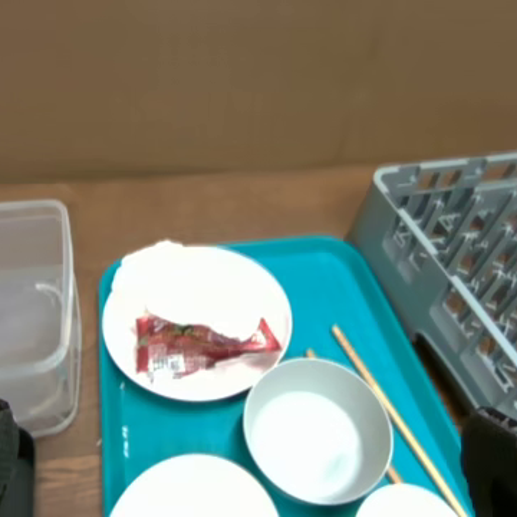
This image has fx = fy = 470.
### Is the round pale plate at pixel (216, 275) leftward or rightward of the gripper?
left

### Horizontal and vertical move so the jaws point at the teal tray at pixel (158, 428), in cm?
7.2 centimeters to the left, then 23.8 centimeters down

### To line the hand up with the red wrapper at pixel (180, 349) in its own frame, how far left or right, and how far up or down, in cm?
5.7 centimeters to the left, then 19.5 centimeters down

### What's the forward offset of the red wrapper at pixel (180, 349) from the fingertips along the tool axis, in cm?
roughly 28.5 centimeters

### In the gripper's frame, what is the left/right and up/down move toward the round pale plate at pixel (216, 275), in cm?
2.7 centimeters to the left, then 16.3 centimeters down

